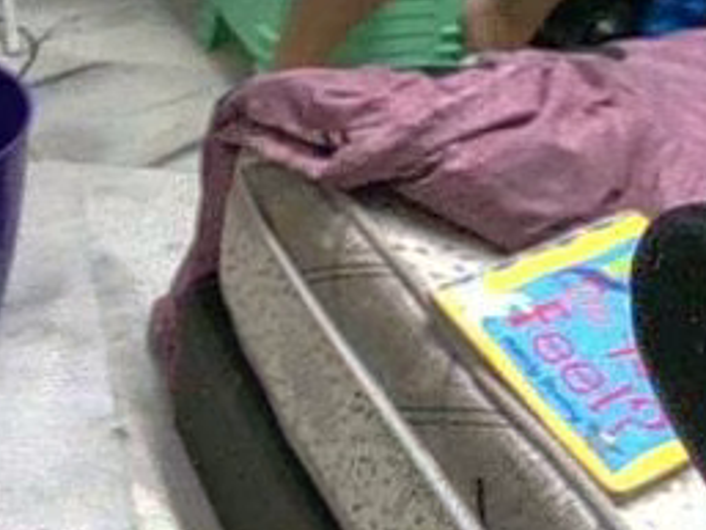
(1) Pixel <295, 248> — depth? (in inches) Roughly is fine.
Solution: 33 inches
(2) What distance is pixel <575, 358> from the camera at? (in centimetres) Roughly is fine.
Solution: 69 centimetres
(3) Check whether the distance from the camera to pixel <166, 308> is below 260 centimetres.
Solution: Yes
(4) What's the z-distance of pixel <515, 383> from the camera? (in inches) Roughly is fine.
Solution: 26 inches
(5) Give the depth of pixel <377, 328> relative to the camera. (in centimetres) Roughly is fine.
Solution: 76 centimetres
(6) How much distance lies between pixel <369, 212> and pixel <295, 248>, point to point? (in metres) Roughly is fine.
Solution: 0.07 metres
